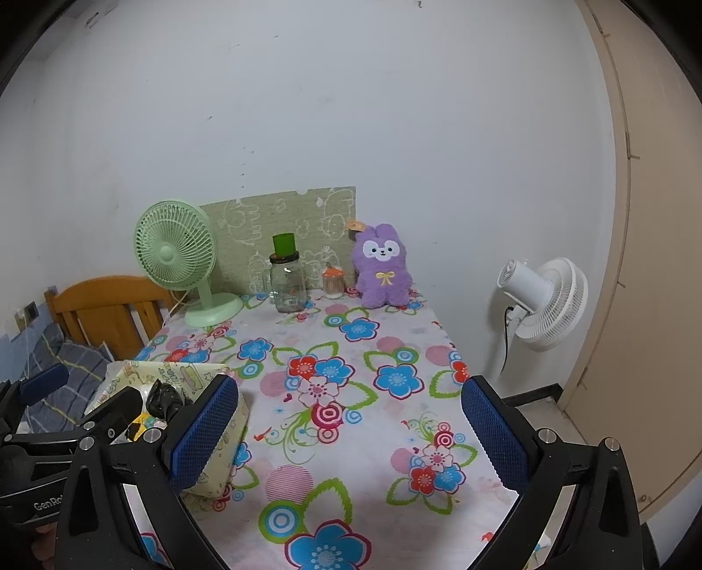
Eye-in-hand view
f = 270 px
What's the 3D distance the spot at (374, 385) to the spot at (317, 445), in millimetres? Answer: roughly 138 mm
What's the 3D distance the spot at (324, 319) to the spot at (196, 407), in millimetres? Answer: roughly 531 mm
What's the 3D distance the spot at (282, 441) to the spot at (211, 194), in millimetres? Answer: roughly 658 mm
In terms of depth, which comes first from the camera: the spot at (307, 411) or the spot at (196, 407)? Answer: the spot at (196, 407)
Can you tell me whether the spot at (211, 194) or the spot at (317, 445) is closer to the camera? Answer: the spot at (317, 445)
